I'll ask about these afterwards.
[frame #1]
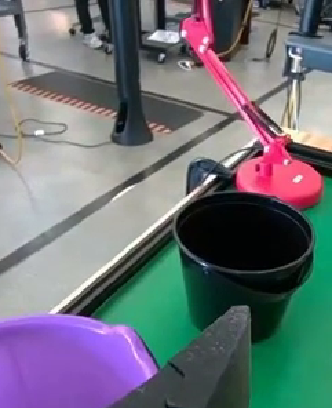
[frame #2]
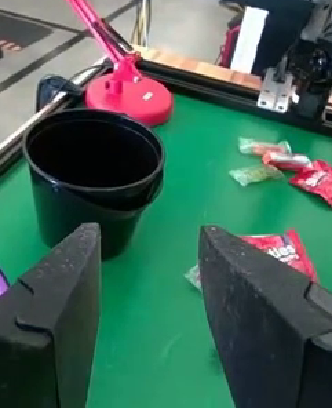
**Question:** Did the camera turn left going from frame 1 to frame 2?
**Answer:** No.

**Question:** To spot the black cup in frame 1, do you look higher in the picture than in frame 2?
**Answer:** No.

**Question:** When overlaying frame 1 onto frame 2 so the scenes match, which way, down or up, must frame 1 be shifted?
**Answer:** Up.

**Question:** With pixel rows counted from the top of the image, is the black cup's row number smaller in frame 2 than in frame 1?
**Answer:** Yes.

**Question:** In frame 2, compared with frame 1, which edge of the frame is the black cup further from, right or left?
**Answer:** Right.

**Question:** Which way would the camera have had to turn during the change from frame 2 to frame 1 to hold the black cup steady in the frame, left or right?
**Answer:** Right.

